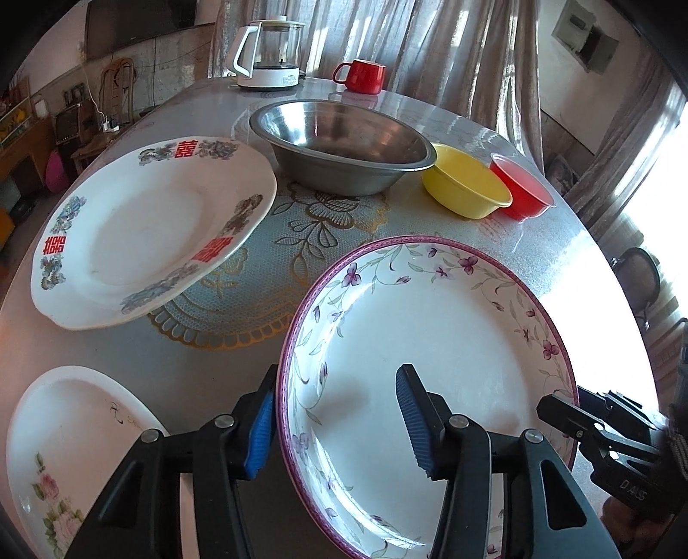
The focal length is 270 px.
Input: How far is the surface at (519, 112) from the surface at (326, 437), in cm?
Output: About 211.6 cm.
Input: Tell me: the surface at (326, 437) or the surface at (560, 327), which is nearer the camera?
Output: The surface at (326, 437).
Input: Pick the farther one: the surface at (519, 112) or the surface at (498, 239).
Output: The surface at (519, 112).
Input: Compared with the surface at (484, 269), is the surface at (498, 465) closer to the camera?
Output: Yes.
